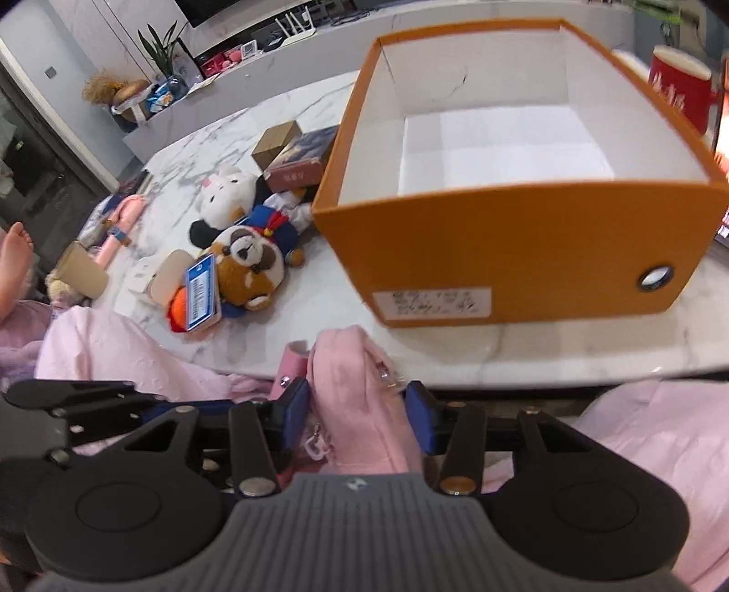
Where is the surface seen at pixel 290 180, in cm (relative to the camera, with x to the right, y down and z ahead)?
(-6.6, -11.0, 25.9)

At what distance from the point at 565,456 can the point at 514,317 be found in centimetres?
15.2

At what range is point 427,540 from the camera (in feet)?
0.140

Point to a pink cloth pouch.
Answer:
[353, 396]

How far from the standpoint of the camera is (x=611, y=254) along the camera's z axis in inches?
5.34

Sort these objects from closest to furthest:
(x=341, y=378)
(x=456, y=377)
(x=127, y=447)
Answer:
(x=127, y=447) → (x=341, y=378) → (x=456, y=377)

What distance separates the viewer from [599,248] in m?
0.134

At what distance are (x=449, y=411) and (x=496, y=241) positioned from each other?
85 mm

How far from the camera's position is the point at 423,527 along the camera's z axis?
1.79 inches

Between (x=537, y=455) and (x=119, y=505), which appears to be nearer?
(x=119, y=505)

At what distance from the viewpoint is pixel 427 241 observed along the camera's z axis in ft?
0.499

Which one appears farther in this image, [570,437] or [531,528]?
[570,437]

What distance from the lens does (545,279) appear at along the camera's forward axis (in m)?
0.163

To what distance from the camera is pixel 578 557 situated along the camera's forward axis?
0.036 meters

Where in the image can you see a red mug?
(679, 87)

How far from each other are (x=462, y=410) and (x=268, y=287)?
0.212 metres

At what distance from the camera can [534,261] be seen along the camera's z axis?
0.152 metres

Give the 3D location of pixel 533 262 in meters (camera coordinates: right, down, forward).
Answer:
(0.081, -0.025, 0.153)

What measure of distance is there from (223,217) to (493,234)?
0.754ft
